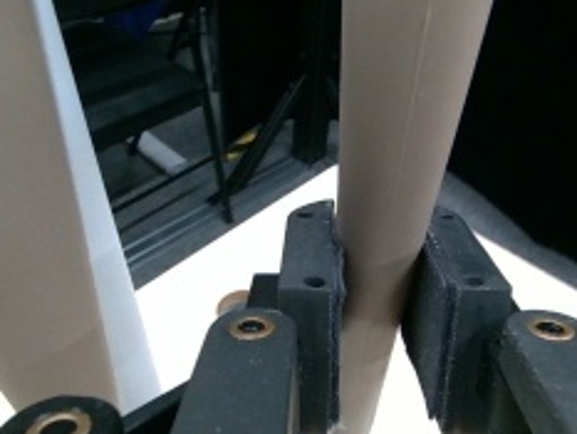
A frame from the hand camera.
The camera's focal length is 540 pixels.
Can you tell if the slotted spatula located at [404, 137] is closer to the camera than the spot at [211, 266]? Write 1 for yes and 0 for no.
1

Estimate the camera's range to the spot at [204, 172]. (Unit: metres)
1.664 m

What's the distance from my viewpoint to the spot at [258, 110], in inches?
62.7 in

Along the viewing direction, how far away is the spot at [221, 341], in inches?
2.8 in

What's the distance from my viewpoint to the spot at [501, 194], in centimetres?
132.6 cm

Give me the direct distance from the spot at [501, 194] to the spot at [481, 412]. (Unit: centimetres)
134.6 cm

